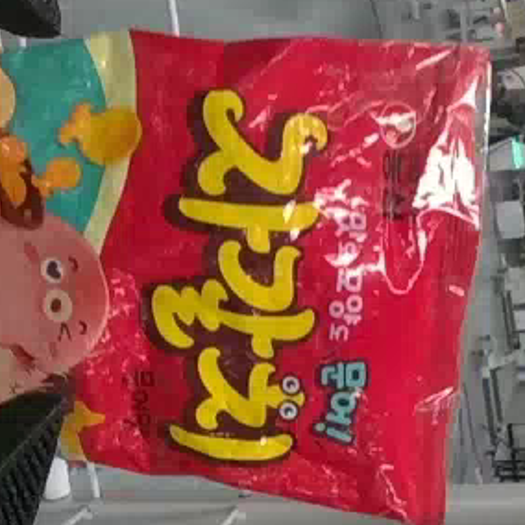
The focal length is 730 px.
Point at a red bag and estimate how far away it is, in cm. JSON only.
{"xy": [241, 281], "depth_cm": 24.0}
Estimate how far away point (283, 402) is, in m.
0.25
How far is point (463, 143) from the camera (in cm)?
26.2
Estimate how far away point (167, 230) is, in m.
0.23
